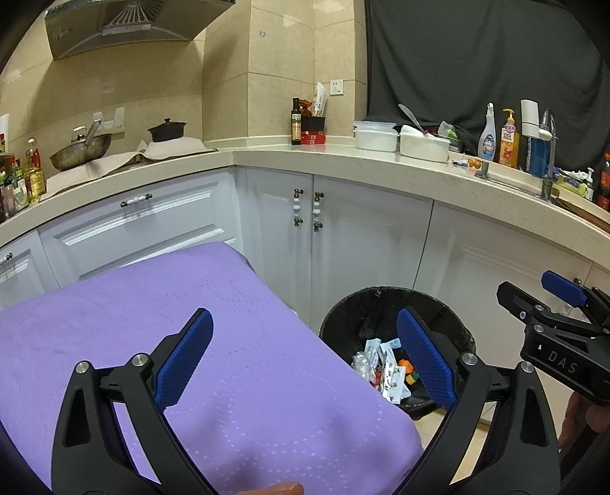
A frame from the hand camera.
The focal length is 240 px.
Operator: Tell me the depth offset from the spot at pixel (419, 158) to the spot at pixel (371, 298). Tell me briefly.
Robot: Looks like -162mm.
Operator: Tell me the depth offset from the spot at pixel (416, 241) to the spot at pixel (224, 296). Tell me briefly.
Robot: Looks like -177mm.
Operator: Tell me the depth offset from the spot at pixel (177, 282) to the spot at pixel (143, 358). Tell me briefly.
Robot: Looks like -296mm.
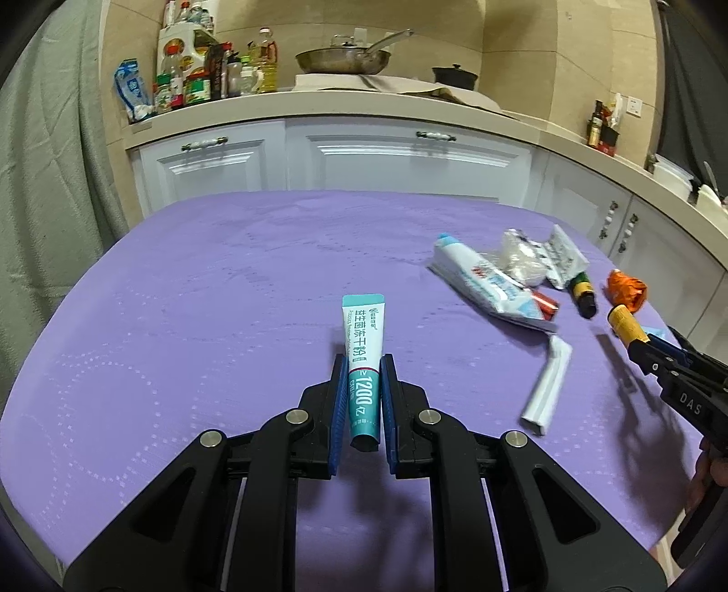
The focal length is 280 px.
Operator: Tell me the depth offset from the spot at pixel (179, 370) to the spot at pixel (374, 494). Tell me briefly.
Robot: Looks like -44mm.
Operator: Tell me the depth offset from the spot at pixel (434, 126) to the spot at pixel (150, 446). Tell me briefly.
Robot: Looks like -538mm.
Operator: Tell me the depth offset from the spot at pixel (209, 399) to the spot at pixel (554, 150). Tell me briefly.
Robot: Looks like 519mm.
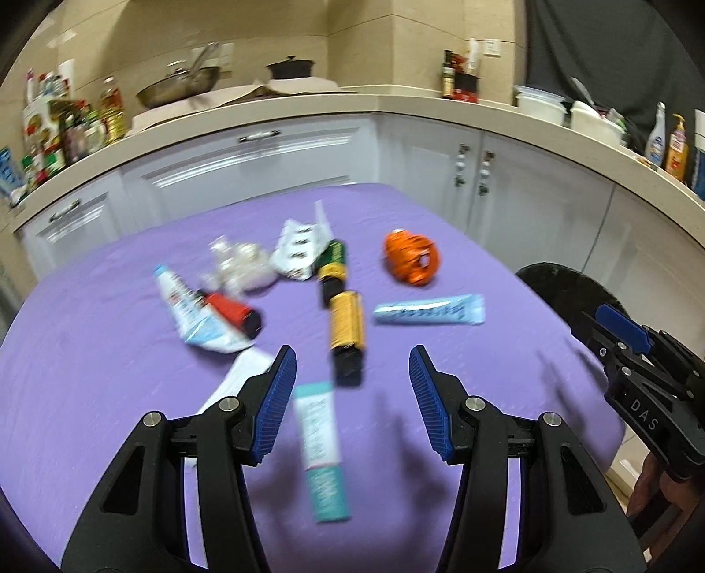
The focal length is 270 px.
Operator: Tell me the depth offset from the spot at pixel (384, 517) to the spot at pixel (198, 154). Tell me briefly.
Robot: Looks like 462mm.
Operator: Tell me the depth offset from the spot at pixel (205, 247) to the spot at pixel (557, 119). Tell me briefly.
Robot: Looks like 261mm.
